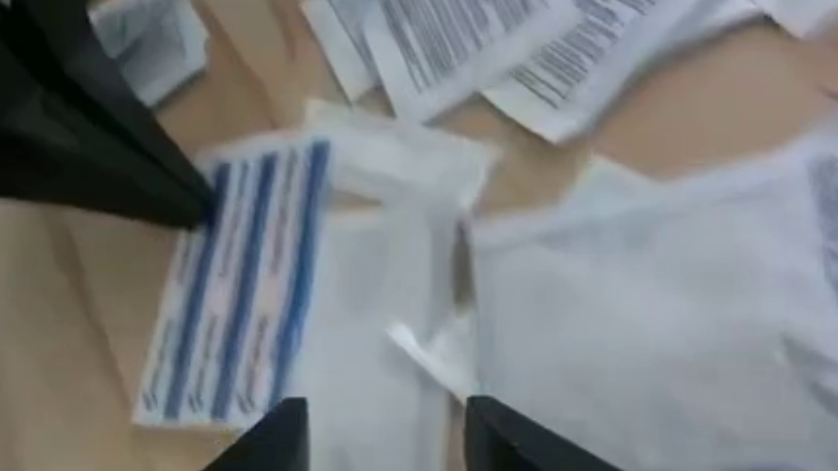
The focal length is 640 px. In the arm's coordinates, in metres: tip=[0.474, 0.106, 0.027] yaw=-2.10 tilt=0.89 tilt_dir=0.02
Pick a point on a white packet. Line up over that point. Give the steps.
White packet: pixel (374, 398)
Spot straight below the gripper: (469, 459)
Error right in the image ≈ -0.022 m
Error up in the image ≈ 0.016 m
Image right, in the arm's axes = (cos(yaw), sin(yaw)) = (cos(-2.10), sin(-2.10)) = (-0.505, -0.863)
Image up, in the arm's axes = (-sin(yaw), cos(yaw)) = (0.863, -0.505)
Move = error right × image right + error up × image up = -0.022 × (-0.505, -0.863) + 0.016 × (0.863, -0.505) = (0.025, 0.011) m
Target = tip + move = (0.474, 0.106) + (0.025, 0.011) = (0.499, 0.117) m
Length of the move = √(0.025² + 0.011²) = 0.027 m
Lined up already (within 0.02 m)? 0.027 ≥ 0.02, so no
